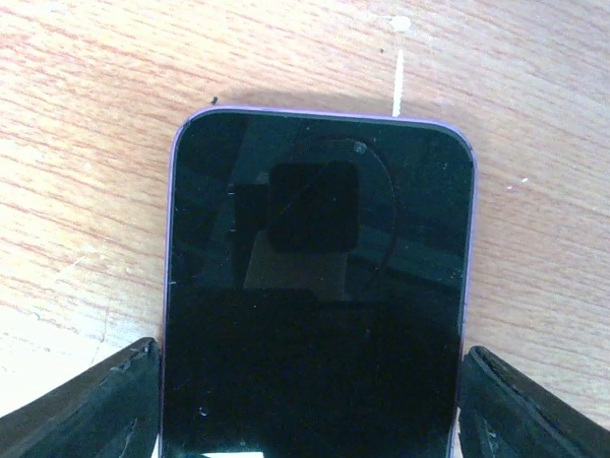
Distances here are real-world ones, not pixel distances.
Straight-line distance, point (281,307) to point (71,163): 6.3 cm.
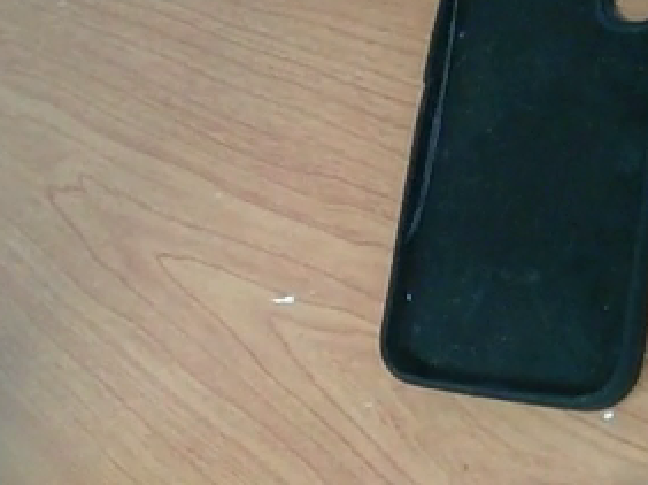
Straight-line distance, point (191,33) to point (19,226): 12.1 cm.
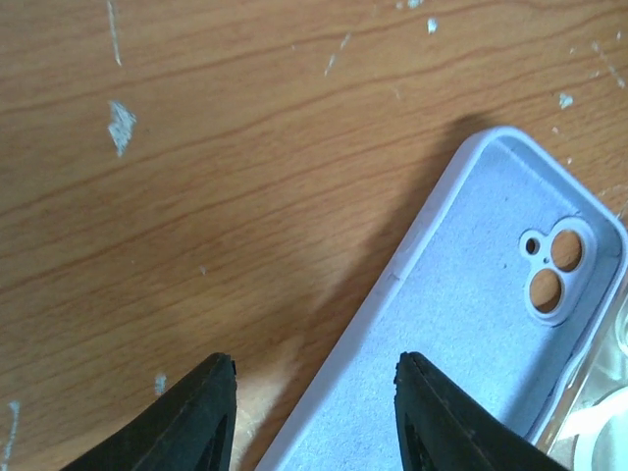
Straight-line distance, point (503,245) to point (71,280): 13.5 cm.
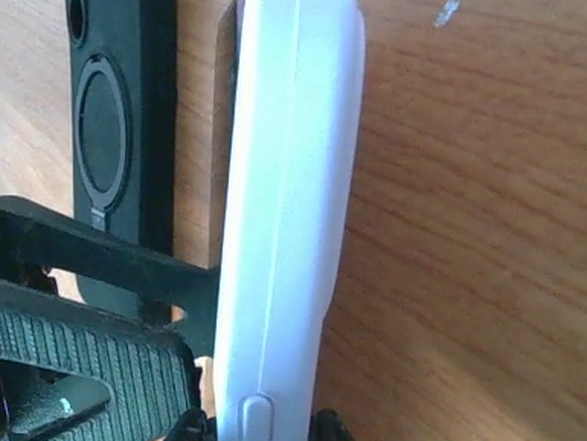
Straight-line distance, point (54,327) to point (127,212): 10.6 cm.
